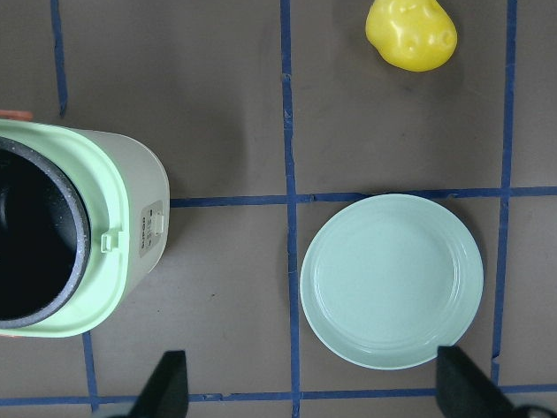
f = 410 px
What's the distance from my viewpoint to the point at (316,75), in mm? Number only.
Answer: 436
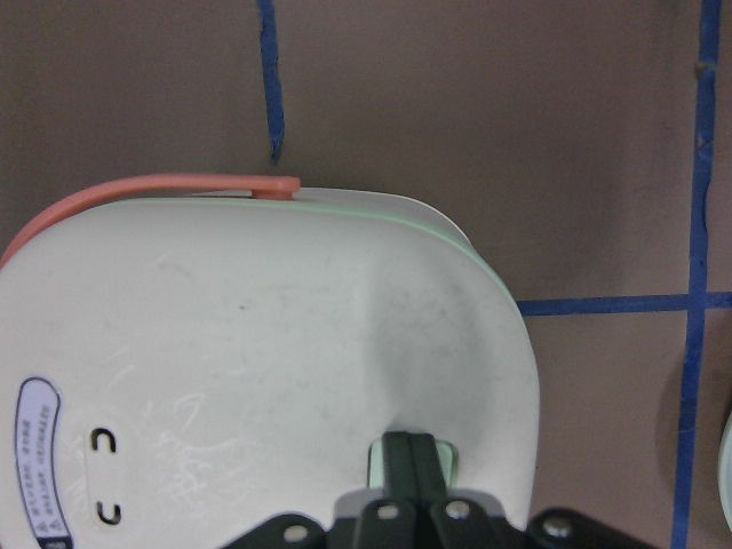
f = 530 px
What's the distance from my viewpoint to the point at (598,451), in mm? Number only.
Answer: 342
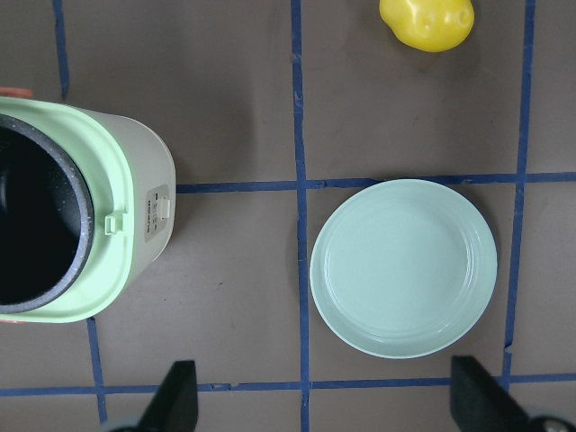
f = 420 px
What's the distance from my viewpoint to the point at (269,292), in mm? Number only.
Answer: 477
